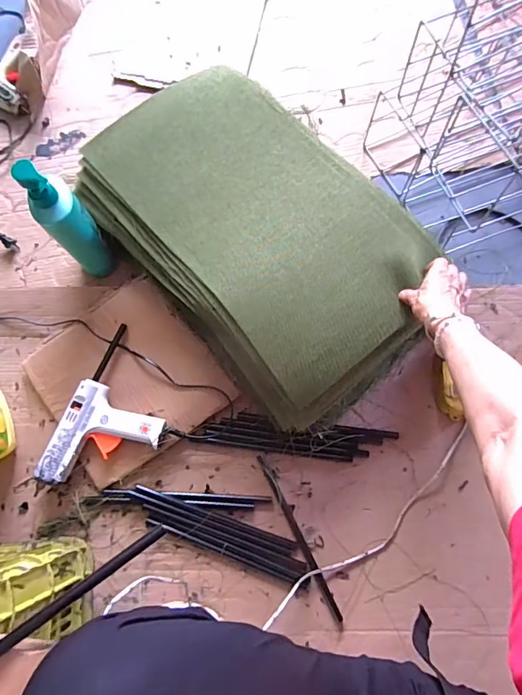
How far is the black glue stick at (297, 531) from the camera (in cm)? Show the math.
Edge pixels: (260, 454), (342, 626)
Physical span ~ 29.6 cm
Apparent span = sqrt((342 - 260)**2 + (626 - 454)**2) = 191 px
Focal length ~ 440 px
Depth = focal length * physical span / apparent span = 440 * 29.6 / 191 = 68.2 cm
